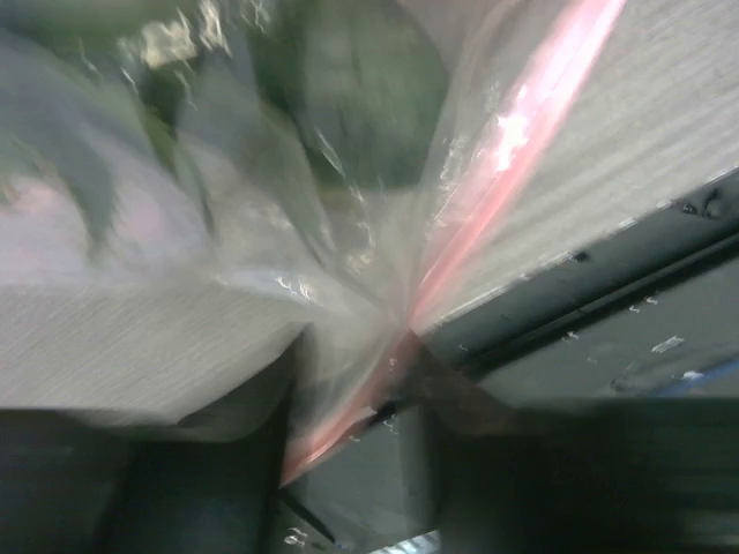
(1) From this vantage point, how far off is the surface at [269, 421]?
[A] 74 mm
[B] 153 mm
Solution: A
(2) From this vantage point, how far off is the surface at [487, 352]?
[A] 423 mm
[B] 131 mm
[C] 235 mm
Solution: C
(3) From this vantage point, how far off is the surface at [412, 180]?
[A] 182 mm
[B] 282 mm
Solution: A
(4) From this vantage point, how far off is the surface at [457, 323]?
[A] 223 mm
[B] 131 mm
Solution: A
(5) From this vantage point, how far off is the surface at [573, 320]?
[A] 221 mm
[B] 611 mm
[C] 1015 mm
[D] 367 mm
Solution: A
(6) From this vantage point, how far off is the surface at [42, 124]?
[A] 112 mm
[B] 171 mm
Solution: B
